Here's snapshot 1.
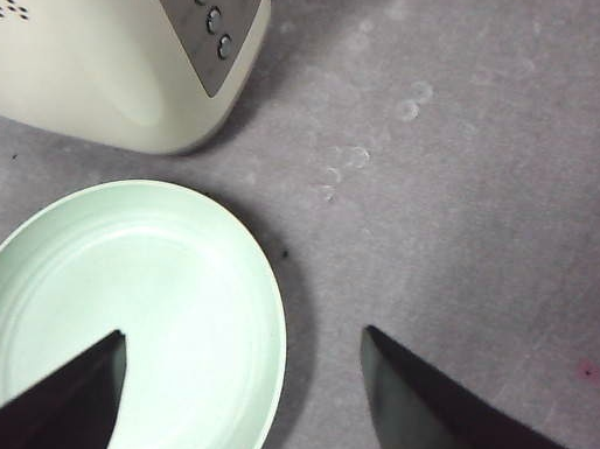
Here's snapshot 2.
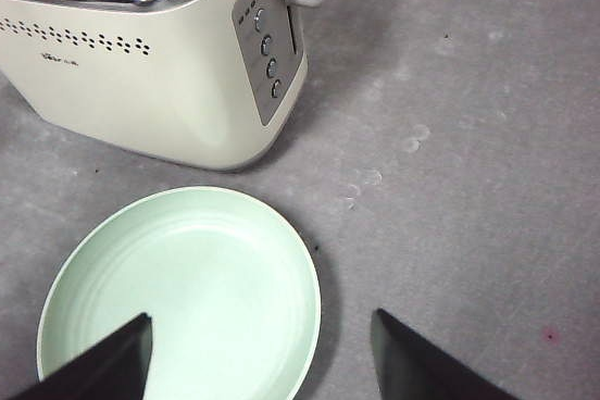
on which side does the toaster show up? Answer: Left.
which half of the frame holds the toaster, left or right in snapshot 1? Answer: Left.
